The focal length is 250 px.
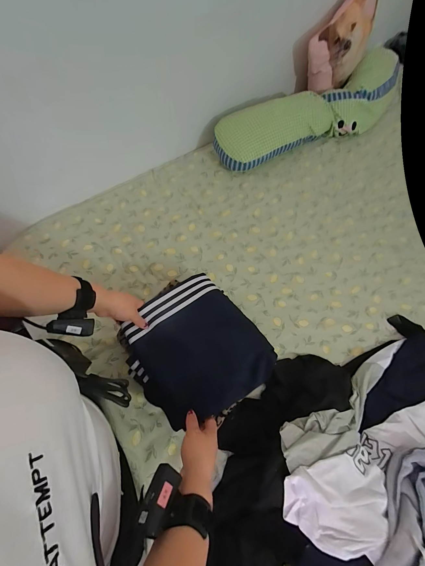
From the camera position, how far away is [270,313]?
69.4 cm

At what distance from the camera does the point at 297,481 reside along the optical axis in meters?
0.473

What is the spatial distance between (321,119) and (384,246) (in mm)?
496

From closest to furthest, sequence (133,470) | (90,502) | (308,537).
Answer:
(90,502)
(308,537)
(133,470)

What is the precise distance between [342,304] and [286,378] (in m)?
0.274

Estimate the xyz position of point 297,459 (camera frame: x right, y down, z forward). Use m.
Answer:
(0.168, 0.348, 0.490)

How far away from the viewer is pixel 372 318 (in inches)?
27.26

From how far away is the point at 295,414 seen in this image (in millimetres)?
547

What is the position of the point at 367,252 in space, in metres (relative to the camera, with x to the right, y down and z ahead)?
(0.487, -0.095, 0.781)

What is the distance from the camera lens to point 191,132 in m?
0.866

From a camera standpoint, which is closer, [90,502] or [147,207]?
[90,502]

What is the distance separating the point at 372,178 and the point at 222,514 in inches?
41.85

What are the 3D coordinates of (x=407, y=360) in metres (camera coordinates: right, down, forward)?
(0.495, 0.197, 0.633)

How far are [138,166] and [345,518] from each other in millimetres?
1062

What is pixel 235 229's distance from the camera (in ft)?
2.647

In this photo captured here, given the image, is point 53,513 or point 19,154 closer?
point 53,513

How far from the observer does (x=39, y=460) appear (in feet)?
0.596

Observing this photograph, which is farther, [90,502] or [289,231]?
[289,231]

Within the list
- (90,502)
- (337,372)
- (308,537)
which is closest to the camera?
(90,502)

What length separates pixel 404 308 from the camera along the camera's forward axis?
70.3 centimetres

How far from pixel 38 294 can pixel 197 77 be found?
26.31 inches

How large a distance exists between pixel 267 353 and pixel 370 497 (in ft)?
1.071

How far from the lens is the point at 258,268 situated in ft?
2.446
